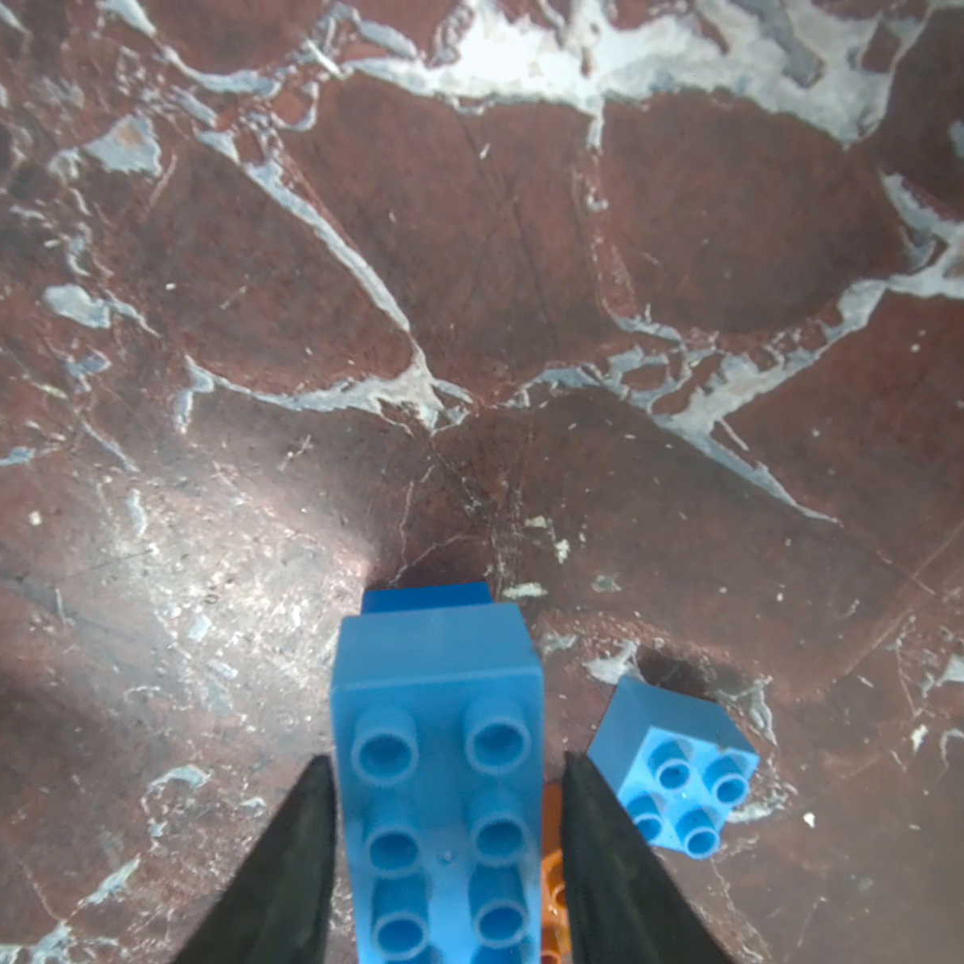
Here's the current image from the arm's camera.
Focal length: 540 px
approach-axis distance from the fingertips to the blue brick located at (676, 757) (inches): 1.1
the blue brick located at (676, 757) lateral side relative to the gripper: right
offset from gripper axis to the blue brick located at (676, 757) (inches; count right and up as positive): [2.2, -1.2]
